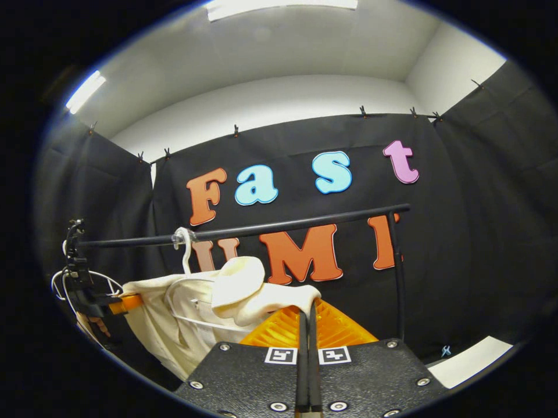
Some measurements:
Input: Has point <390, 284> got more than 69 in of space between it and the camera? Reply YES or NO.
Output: NO
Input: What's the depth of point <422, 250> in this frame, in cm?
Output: 73.9 cm
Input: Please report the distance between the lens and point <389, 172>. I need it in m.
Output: 0.857 m
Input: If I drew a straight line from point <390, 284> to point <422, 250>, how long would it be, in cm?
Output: 26.9 cm
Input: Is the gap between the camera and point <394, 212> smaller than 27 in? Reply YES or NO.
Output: YES
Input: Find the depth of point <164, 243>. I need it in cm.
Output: 29.3 cm
